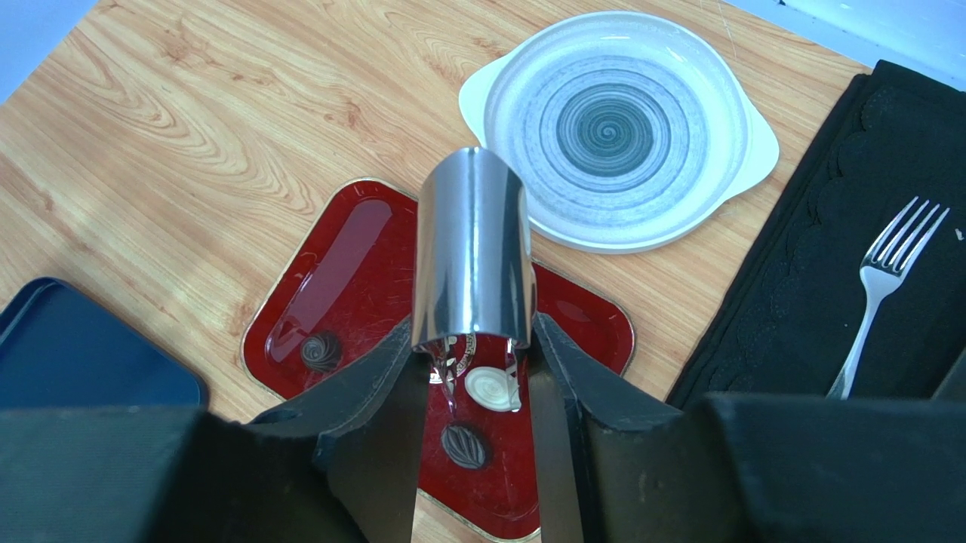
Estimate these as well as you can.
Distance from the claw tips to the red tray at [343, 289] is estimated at 0.231m.
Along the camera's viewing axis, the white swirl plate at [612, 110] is 0.362m out.
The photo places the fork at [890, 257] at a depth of 0.316m.
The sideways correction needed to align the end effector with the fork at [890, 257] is 0.272m to the right.
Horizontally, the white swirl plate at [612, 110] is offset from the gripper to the right.
